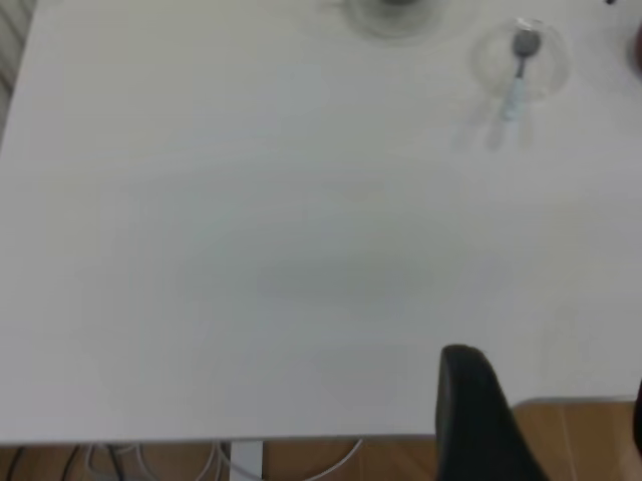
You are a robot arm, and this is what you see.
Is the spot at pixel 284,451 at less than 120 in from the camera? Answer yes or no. yes
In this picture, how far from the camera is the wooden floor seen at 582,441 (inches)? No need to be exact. In this image, the depth of the wooden floor seen at 582,441 is roughly 49 in.
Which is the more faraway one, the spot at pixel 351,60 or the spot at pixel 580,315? Of the spot at pixel 351,60 and the spot at pixel 580,315, the more distant from the viewpoint is the spot at pixel 351,60.
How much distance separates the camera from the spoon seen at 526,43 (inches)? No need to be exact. The spoon seen at 526,43 lies at roughly 23 in from the camera.
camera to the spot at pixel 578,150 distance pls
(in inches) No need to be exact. The spot at pixel 578,150 is at a depth of 21 in.
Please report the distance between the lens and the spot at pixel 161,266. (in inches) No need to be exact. In camera coordinates, the spot at pixel 161,266 has a depth of 20 in.
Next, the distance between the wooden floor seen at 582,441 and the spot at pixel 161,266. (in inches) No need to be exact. A straight line from the wooden floor seen at 582,441 to the spot at pixel 161,266 would be 41 in long.
